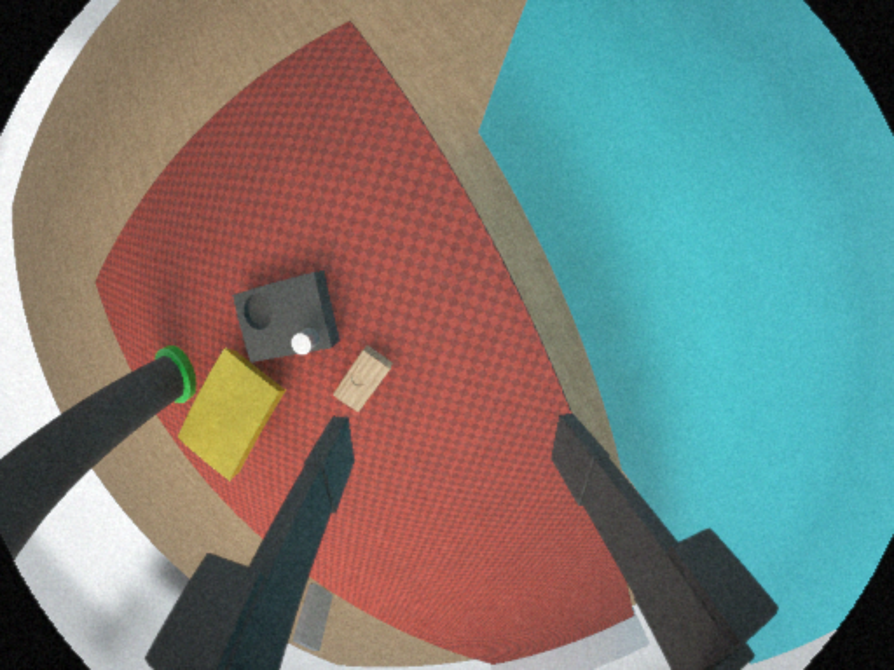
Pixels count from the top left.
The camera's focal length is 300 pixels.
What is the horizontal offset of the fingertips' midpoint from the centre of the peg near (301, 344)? 14.5 cm
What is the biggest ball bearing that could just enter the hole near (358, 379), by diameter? 1.6 cm
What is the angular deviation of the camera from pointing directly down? 16 degrees
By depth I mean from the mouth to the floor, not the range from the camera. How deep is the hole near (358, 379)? 0.4 cm
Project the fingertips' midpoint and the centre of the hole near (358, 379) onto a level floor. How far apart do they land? 11.3 cm
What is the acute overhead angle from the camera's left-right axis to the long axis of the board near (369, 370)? 53 degrees
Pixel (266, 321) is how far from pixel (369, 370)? 13.5 cm
